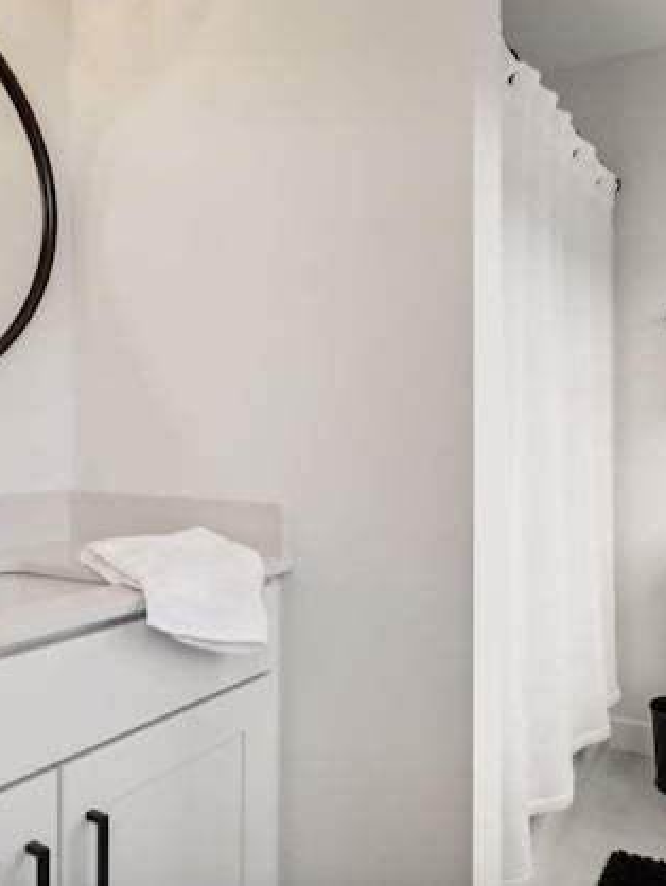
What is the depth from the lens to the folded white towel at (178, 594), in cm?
118.4
